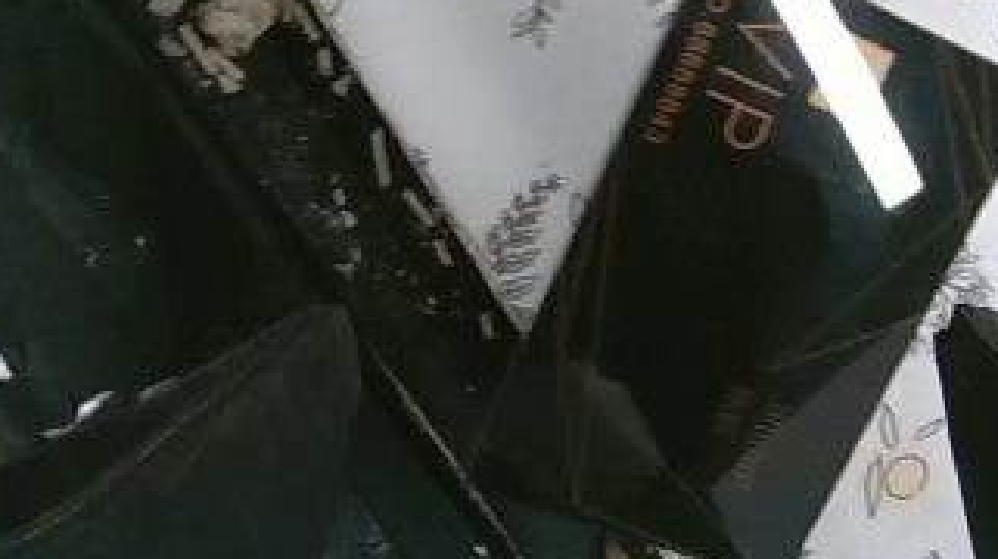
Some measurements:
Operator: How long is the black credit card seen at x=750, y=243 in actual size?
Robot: It measures roughly 8.5 cm.
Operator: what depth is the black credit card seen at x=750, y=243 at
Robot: Somewhere near 17.3 cm.
